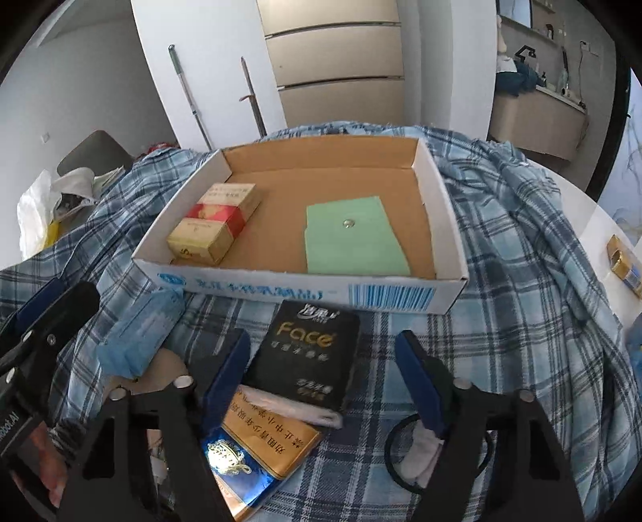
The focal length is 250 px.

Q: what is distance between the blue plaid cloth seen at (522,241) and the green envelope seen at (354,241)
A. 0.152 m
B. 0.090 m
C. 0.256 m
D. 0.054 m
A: A
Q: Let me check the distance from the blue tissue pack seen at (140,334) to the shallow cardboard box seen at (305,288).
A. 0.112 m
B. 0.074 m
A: A
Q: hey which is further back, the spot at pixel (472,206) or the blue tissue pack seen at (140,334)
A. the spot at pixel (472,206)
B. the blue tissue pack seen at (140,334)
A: A
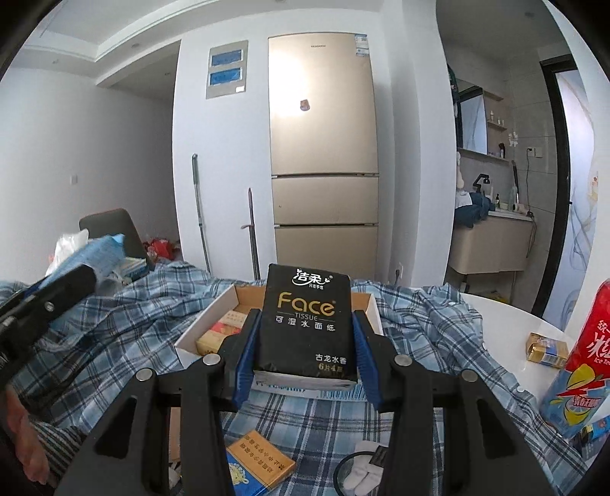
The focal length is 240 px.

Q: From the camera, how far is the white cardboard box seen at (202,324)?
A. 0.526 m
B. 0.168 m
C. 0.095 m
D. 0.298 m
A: D
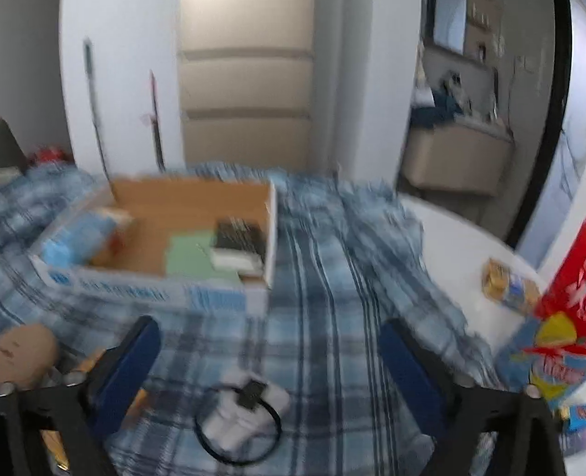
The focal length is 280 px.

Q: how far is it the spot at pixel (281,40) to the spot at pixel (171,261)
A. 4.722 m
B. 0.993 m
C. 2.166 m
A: B
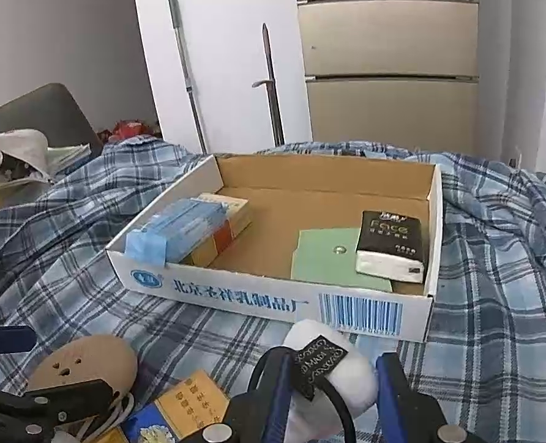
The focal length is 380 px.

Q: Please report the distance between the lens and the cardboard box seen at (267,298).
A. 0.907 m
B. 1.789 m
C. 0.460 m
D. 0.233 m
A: D
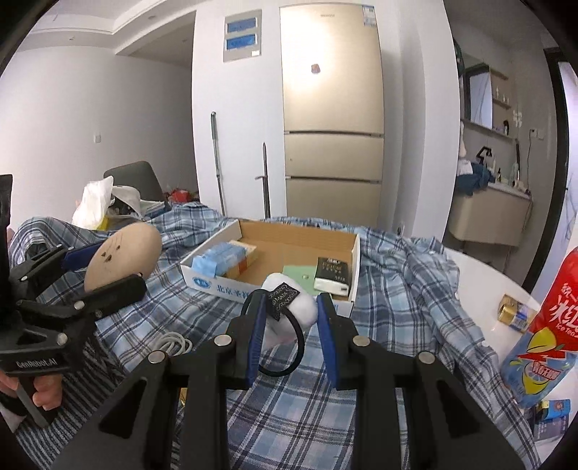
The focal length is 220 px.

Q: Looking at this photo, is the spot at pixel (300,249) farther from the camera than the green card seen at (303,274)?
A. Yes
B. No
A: A
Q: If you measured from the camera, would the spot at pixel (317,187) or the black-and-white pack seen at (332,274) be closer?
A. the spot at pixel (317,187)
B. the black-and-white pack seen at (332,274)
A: B
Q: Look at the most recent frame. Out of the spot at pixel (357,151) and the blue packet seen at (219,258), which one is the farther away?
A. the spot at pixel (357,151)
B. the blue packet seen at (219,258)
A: A
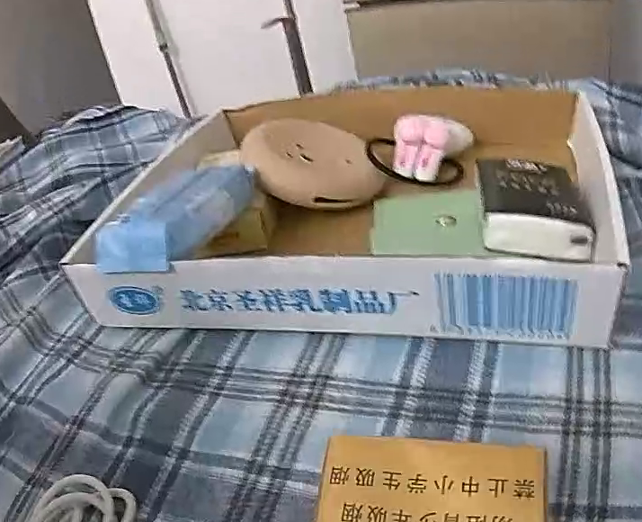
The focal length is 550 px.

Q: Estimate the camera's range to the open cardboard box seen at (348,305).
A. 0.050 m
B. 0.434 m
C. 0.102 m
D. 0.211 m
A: D
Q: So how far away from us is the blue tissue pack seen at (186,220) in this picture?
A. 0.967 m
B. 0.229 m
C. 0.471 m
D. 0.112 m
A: B
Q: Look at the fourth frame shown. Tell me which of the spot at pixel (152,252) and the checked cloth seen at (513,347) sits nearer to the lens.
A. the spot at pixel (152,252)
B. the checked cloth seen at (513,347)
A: B
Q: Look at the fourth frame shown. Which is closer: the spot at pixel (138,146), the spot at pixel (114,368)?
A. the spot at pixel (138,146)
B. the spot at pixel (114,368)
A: B
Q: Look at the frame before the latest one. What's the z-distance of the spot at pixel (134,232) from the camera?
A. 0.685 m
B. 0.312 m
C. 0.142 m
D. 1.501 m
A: C
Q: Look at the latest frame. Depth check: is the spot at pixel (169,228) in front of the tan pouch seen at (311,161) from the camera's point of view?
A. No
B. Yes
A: B
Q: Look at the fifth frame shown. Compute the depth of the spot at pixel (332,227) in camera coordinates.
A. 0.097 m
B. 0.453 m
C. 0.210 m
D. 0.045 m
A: B
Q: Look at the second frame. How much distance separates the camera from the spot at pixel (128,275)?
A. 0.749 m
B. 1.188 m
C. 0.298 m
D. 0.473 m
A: D
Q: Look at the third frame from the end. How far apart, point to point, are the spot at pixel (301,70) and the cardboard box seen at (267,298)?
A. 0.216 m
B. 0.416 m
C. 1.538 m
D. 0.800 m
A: C
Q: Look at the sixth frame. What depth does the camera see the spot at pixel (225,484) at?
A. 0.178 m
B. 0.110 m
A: A
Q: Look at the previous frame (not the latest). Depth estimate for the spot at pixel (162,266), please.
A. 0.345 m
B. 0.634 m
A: A
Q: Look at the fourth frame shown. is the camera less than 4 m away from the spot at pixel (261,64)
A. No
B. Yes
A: B
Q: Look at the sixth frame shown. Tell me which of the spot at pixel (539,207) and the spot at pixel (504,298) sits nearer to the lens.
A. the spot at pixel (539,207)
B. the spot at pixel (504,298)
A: B
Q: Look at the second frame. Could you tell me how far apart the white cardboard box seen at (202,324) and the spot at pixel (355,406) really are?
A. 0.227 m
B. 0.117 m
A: A
